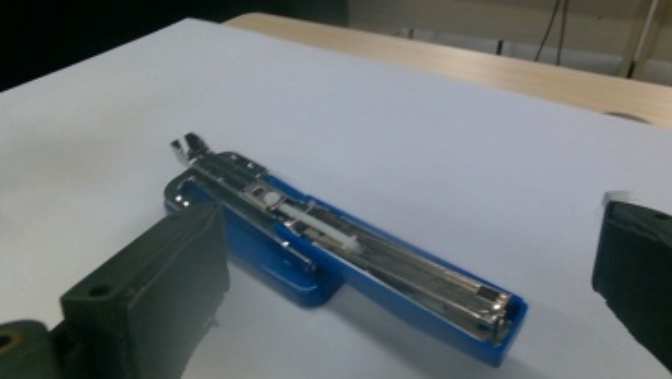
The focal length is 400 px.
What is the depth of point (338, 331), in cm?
17.7
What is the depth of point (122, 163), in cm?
29.8
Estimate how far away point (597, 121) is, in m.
0.274
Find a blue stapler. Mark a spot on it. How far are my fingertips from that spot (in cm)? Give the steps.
Where the fingertips would meet: pixel (406, 213), depth ≈ 11.2 cm
Blue stapler: pixel (312, 250), depth ≈ 17.8 cm
Forward = object depth − fingertip depth = 17.8 − 11.2 = 6.6 cm
Right of the fingertips ≈ -3.6 cm
Down from the fingertips ≈ 2.0 cm
Total distance = √(forward² + right² + down²) = √(6.6² + (-3.6)² + 2.0²) = 7.8 cm
